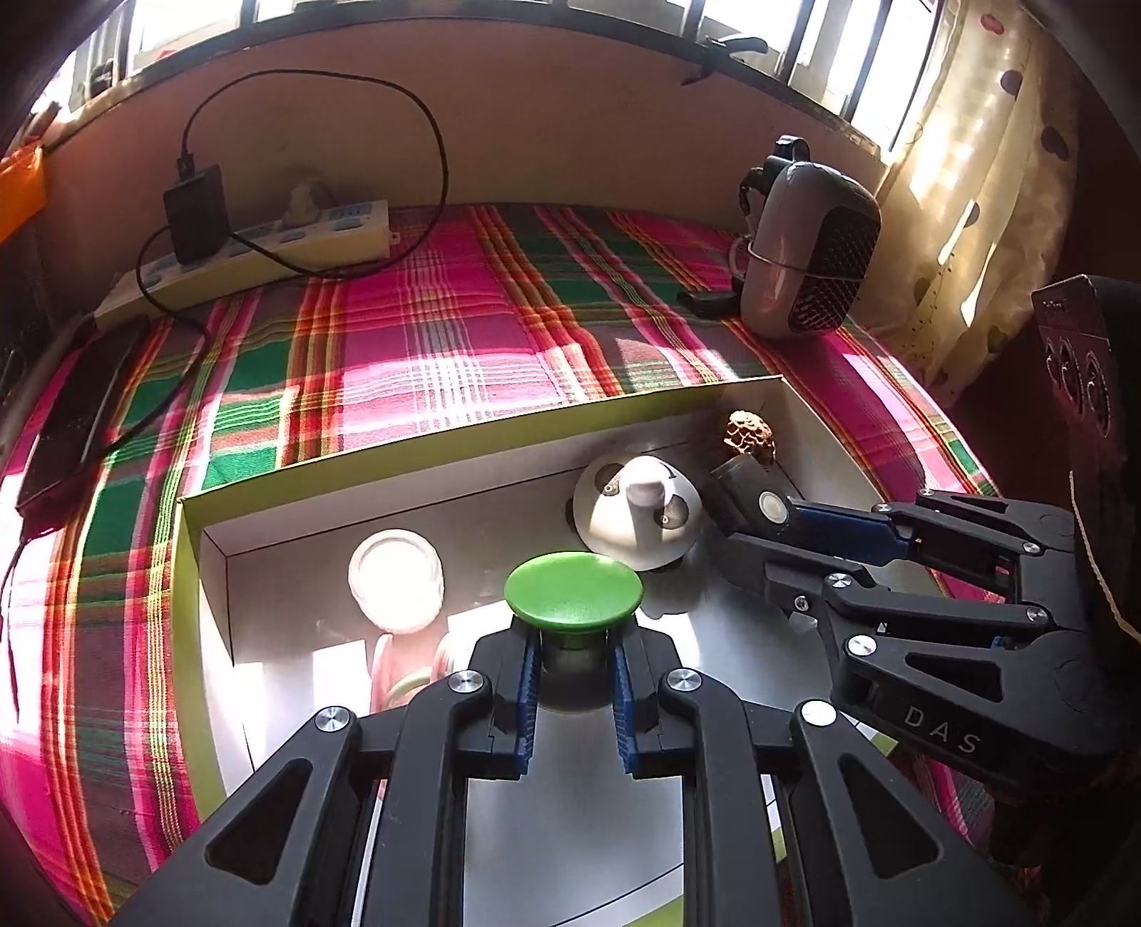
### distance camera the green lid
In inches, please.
3.9 inches

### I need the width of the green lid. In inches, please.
1.3 inches

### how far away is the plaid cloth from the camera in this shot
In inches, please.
9.6 inches

